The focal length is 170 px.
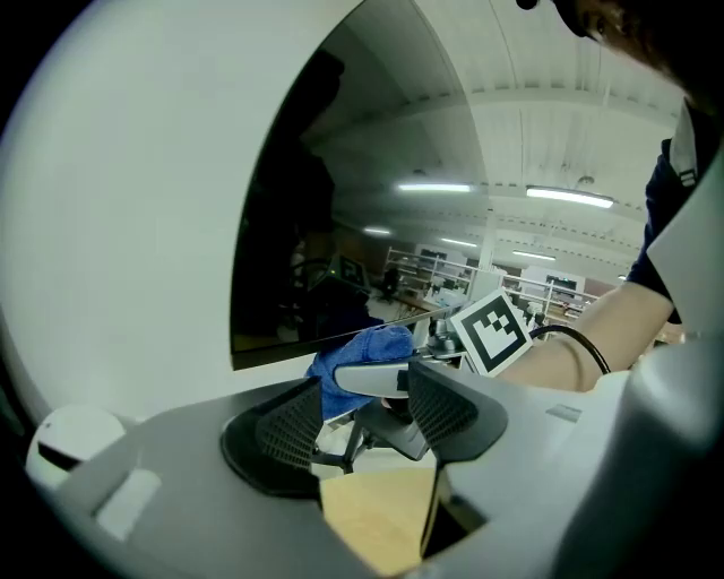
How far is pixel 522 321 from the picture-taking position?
137mm

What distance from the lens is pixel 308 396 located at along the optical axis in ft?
0.252

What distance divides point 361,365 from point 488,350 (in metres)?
0.122

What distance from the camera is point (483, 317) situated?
14.7 cm

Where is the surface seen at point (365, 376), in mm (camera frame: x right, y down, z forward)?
(1, 84, 146)

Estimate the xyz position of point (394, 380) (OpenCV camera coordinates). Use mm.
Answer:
(26, 86, 140)

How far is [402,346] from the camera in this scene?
6.55 inches

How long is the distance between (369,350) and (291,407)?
10.5cm

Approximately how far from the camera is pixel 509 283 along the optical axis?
14.122 ft

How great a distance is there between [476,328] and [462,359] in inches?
1.28

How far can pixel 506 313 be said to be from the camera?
0.143 meters

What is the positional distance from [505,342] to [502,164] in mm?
2862

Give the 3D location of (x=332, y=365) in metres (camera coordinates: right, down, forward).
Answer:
(-0.034, 0.084, 0.164)

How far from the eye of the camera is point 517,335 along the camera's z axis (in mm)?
133

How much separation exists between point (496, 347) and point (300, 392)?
170mm

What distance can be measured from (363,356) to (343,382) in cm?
3.3

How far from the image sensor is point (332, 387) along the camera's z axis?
0.516ft

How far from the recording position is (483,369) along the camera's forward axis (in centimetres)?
13.0
